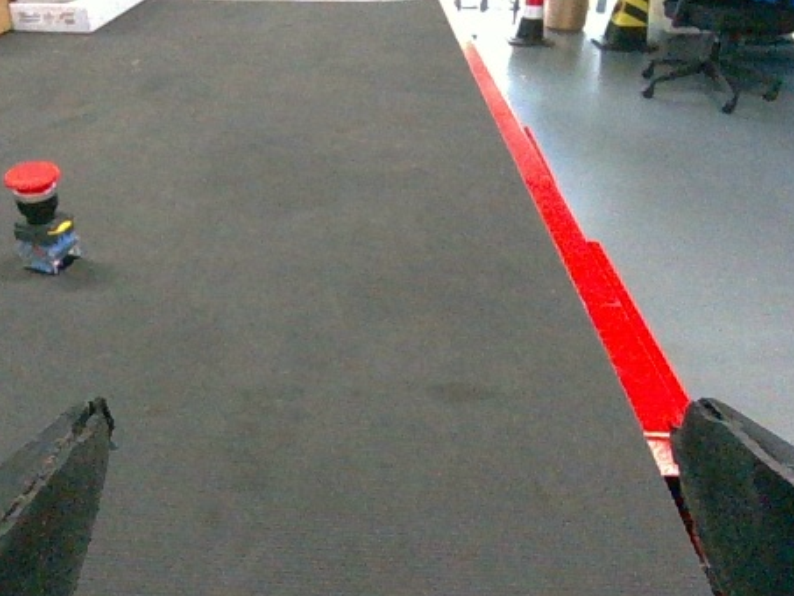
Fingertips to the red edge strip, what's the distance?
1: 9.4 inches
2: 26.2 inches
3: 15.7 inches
3

